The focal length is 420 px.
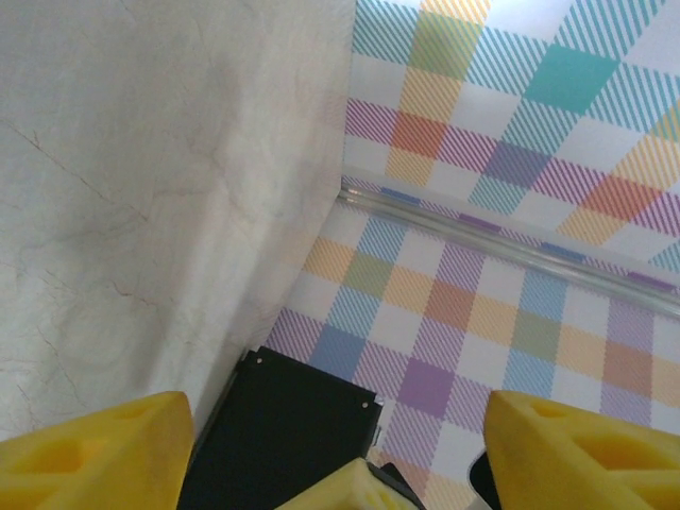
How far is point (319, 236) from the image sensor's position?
909 millimetres

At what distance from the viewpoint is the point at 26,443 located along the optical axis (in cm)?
6.8

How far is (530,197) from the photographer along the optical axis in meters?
0.770

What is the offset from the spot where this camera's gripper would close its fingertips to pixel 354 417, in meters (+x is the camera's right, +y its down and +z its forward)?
(0.026, 0.180, 0.465)

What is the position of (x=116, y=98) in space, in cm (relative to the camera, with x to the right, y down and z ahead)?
(-11.3, -8.2, 21.4)

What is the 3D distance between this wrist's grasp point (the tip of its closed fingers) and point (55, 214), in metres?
0.185

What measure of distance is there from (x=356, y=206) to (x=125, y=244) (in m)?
0.707

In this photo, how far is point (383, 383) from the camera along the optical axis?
772mm

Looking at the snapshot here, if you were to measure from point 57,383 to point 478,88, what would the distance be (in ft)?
2.058

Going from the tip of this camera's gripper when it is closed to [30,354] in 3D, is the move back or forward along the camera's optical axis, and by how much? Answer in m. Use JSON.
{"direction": "forward", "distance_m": 0.127}

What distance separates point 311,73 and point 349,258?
18.34 inches

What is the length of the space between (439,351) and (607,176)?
415mm

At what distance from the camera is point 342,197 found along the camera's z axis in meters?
0.933

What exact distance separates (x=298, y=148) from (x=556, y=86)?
37.2 cm

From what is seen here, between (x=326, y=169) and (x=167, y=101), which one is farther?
(x=326, y=169)

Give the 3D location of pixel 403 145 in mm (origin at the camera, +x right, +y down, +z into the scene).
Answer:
(129, -207, 775)

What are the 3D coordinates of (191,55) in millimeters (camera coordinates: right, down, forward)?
(-90, -127, 261)

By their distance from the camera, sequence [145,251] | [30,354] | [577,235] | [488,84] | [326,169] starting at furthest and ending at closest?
[577,235], [326,169], [488,84], [145,251], [30,354]

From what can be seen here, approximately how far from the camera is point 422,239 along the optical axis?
0.918 metres

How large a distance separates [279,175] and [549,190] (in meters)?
0.511

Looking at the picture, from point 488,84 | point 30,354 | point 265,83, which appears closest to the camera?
point 30,354

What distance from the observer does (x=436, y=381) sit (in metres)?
0.777

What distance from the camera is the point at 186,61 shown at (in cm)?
25.7

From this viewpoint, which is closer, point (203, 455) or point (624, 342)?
point (203, 455)

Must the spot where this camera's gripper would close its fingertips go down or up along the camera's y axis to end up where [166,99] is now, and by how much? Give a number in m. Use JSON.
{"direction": "up", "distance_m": 0.131}

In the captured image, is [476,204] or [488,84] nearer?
[488,84]

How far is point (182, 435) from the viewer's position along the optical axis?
8.8 centimetres
